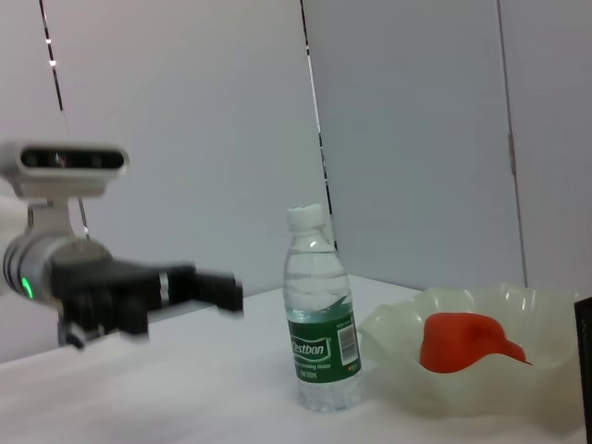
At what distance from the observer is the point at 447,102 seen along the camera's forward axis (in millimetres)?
711

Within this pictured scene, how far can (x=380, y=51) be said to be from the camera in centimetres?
80.5

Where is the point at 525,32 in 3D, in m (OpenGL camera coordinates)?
(0.235, 0.200, -0.594)

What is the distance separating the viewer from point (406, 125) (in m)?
0.788

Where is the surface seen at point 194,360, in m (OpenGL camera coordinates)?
(-0.129, -0.163, -0.672)

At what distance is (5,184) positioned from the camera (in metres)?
0.789

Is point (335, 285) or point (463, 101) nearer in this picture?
point (335, 285)

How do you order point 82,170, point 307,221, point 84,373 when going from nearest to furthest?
point 82,170 < point 307,221 < point 84,373

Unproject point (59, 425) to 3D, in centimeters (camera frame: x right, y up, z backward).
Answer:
(-23.4, -19.5, -54.5)

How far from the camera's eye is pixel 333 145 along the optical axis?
37.79 inches

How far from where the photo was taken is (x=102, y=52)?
32.75 inches

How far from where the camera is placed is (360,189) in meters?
0.917

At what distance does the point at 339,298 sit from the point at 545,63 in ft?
1.092

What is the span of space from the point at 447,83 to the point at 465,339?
0.365 meters

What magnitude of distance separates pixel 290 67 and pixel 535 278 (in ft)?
1.757

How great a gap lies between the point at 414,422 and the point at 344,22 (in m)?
0.624

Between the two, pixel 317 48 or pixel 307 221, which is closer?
pixel 307 221

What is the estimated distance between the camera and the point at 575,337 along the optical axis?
49.9 cm

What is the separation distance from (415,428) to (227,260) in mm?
550

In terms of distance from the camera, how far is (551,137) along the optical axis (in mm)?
593

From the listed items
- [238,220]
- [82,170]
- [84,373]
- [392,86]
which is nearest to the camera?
[82,170]

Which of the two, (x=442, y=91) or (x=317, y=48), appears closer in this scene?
(x=442, y=91)

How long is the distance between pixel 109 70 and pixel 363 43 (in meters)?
0.379
